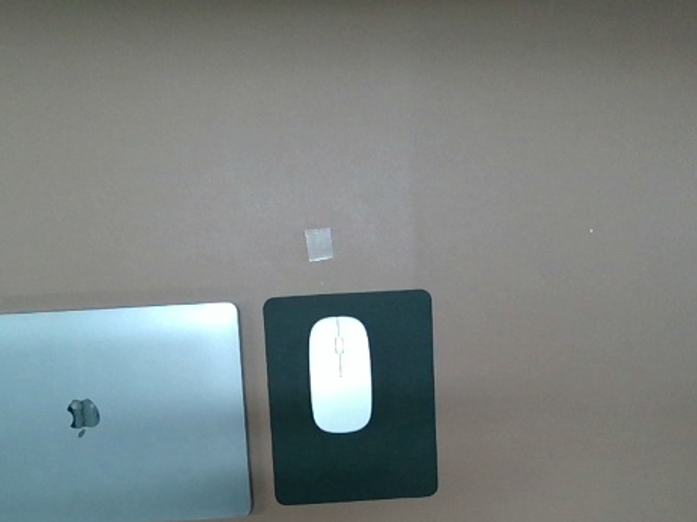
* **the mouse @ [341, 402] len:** 11.3 cm
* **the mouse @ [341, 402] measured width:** 5.9 cm
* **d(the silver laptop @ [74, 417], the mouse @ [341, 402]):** 25.8 cm
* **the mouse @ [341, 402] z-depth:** 57.7 cm
